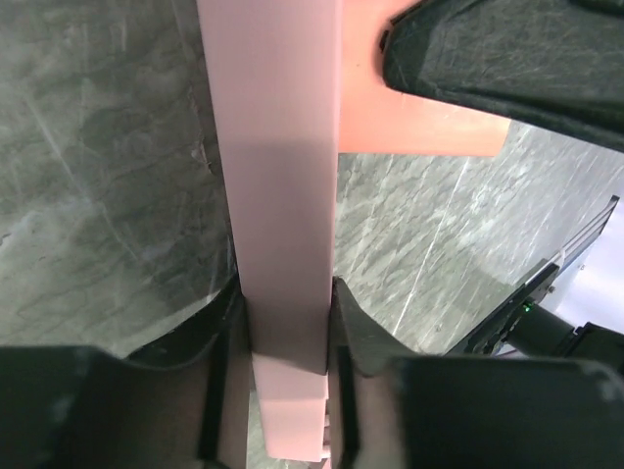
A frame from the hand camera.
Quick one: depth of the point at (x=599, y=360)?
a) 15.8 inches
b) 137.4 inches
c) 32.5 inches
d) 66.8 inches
a
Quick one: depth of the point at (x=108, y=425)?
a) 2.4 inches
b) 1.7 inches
b
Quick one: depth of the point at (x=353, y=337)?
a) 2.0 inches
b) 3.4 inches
b
